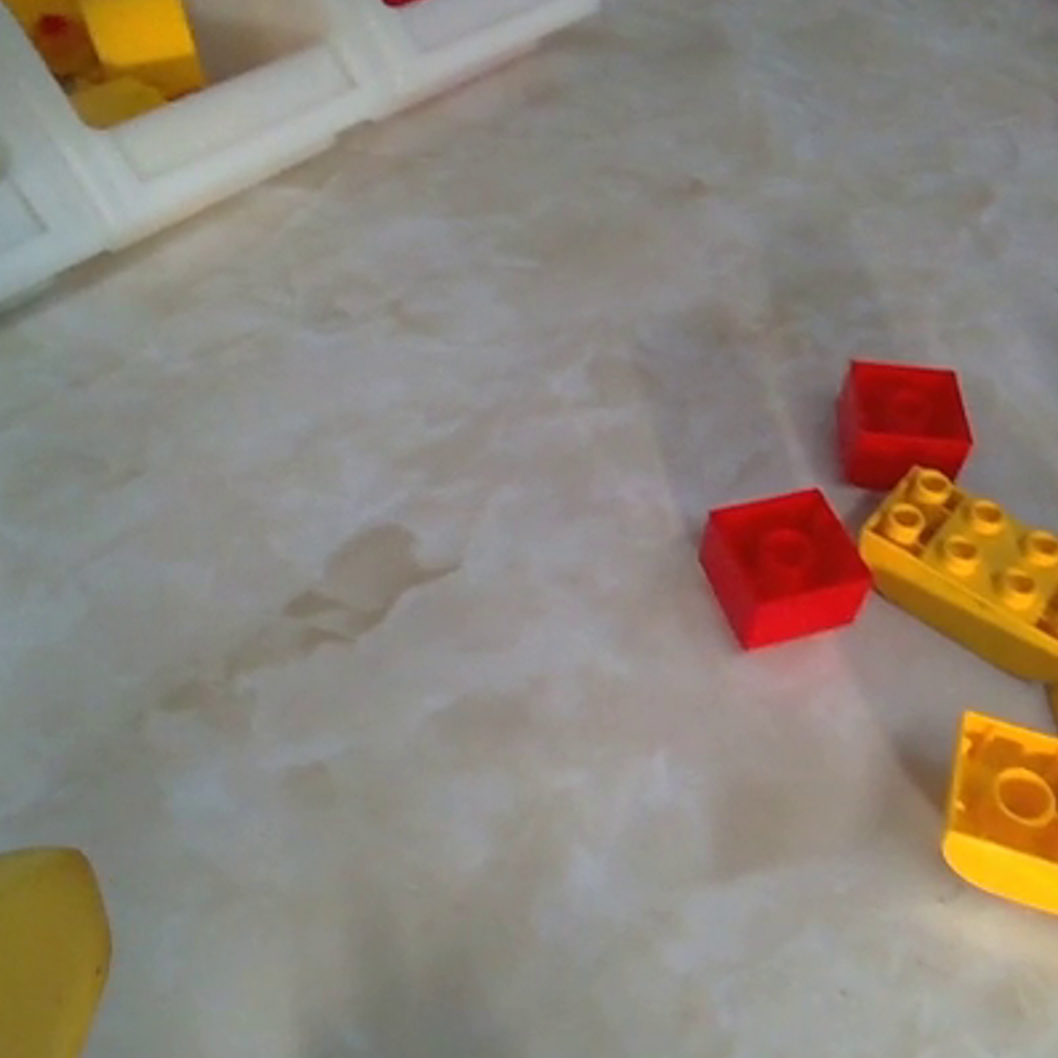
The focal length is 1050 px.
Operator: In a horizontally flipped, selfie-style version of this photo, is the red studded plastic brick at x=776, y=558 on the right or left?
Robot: left
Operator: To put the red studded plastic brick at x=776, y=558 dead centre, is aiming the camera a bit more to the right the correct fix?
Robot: yes
